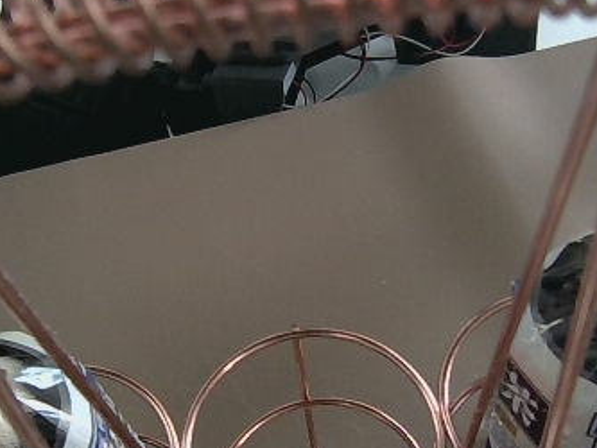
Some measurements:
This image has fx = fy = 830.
Give me the direct distance from the surface at 388,97 to the surface at 129,51. In cm, please.
Answer: About 46cm.
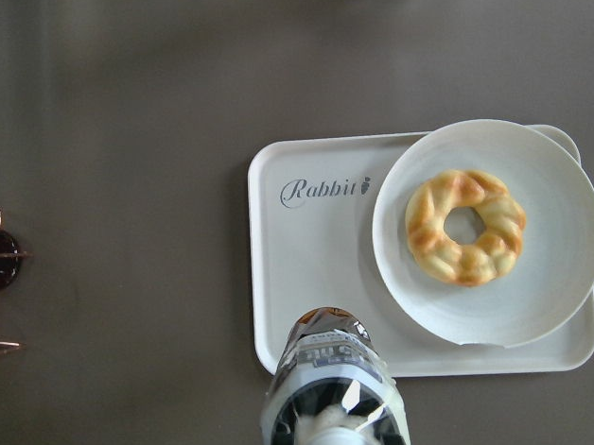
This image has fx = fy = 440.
Give me the direct distance from the surface at 14,428 to the surface at 5,248. In cm, please.
Answer: About 18cm.
